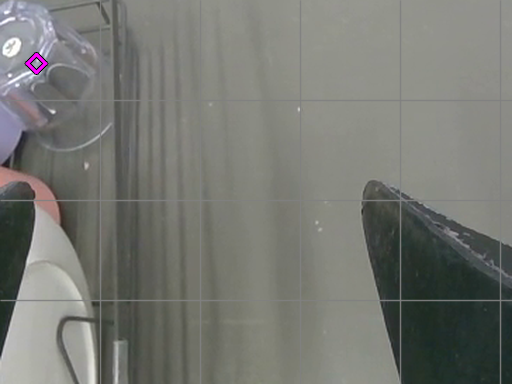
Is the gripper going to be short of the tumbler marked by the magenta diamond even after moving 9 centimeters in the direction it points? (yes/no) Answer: yes
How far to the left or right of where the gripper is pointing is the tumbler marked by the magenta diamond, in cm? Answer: left by 10.3 centimeters
